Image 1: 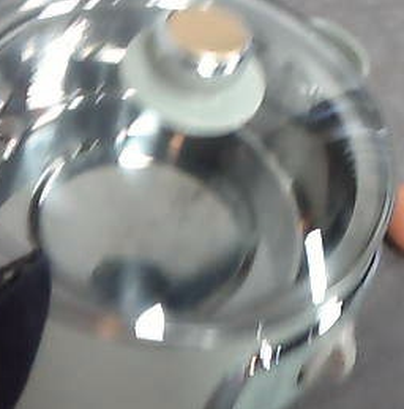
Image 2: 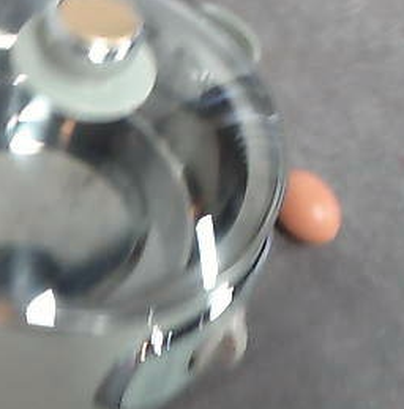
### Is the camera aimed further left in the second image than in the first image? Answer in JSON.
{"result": "no"}

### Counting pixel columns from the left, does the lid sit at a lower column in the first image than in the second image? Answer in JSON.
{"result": "no"}

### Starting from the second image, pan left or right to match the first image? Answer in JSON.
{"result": "left"}

